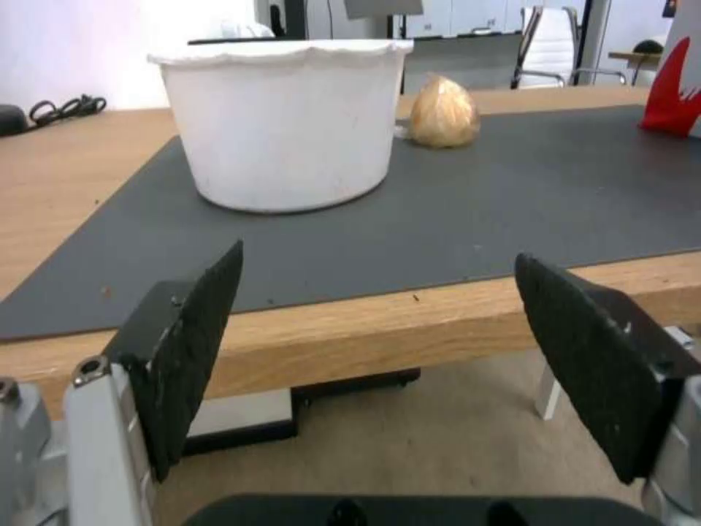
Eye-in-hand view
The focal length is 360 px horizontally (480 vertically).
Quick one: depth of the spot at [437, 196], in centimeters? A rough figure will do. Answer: 32
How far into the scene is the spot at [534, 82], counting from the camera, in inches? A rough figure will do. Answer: 87
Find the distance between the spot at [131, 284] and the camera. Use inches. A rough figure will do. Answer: 9
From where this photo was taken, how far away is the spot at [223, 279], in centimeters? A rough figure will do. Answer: 11
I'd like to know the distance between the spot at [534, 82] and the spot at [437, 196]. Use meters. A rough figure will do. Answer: 2.32
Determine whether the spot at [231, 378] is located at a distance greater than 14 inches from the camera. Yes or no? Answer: No
